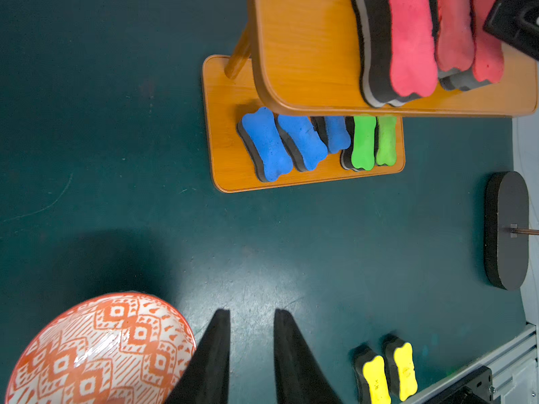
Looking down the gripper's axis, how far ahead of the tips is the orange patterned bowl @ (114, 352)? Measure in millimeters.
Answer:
Ignoring sideways offset, the orange patterned bowl @ (114, 352) is ahead of the fingertips along the gripper's pointing direction by 55 millimeters.
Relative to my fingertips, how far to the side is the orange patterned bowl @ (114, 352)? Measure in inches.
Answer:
The arm's lateral step to align the jaws with the orange patterned bowl @ (114, 352) is 4.8 inches left.
